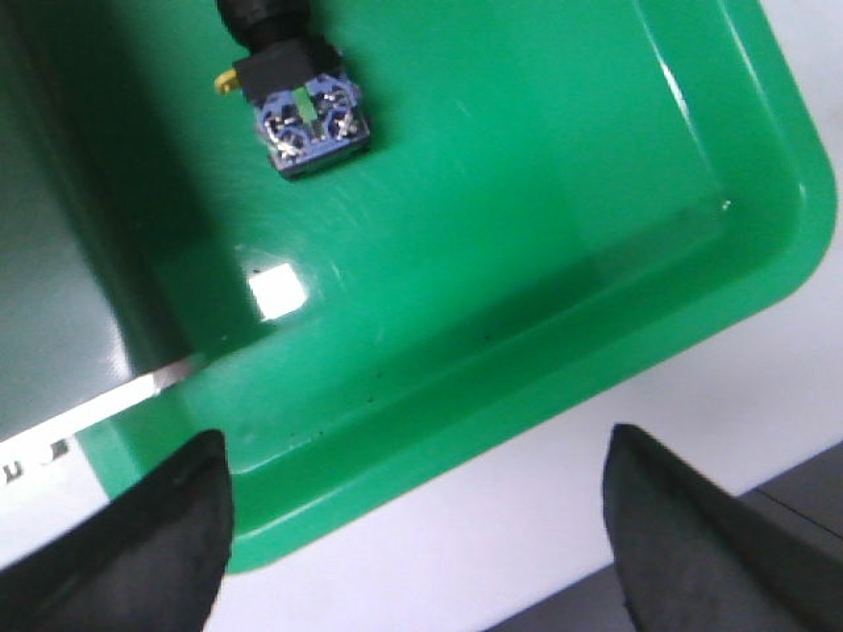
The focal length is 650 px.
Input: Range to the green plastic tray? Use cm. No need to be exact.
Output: 25cm.
